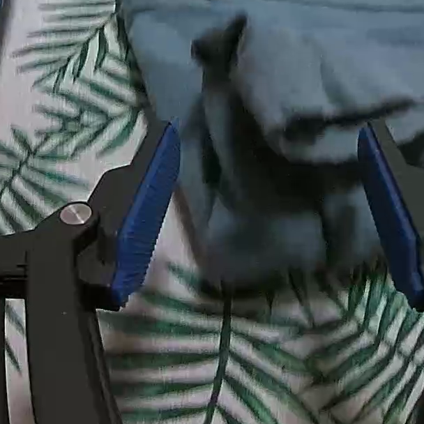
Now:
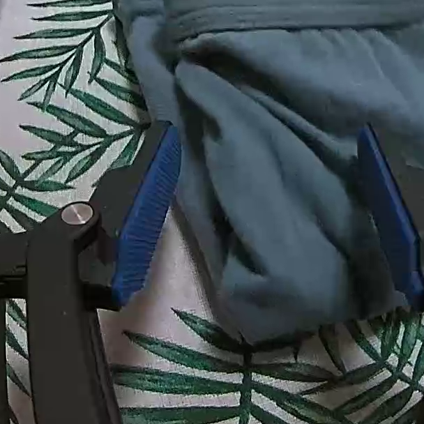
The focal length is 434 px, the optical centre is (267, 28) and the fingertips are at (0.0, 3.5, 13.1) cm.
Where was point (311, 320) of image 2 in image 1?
[279, 265]
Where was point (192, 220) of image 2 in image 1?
[180, 183]
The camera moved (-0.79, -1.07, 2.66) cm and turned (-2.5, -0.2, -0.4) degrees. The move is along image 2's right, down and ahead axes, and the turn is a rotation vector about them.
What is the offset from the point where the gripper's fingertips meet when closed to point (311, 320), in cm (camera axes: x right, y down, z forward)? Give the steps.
Match in image 1: (279, 265)
Lens distortion: too large to triangulate
Estimated depth ~ 9.8 cm
Right of the camera ~ 1.2 cm
Down from the camera ~ 8.0 cm
From the fingertips = (right, down, depth) - fingertips = (1.2, 8.0, 9.8) - (0.0, 3.5, 13.1) = (1.2, 4.5, -3.3) cm
Between the fingers? no
